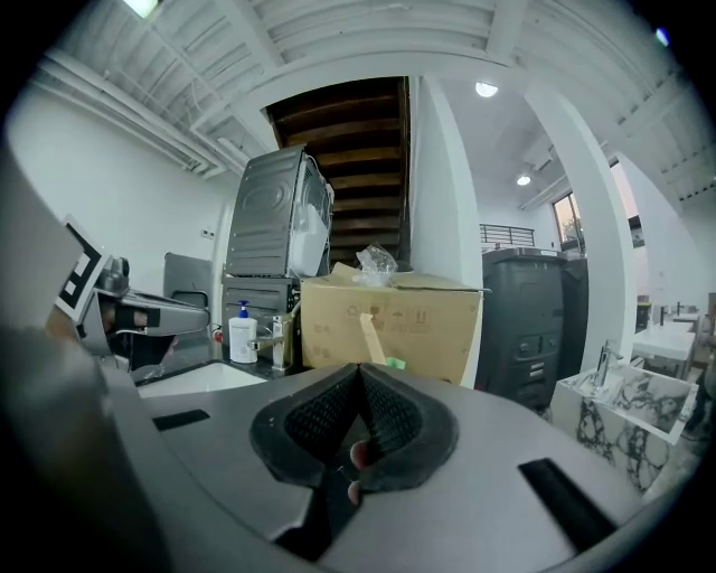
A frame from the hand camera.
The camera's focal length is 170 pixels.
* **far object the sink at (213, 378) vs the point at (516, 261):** the point at (516, 261)
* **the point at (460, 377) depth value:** 43 cm
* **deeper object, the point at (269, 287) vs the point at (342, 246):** the point at (342, 246)
